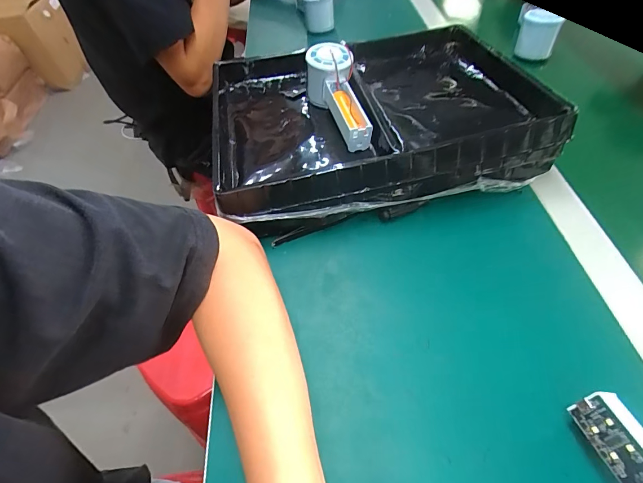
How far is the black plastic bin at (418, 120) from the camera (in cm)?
45.1
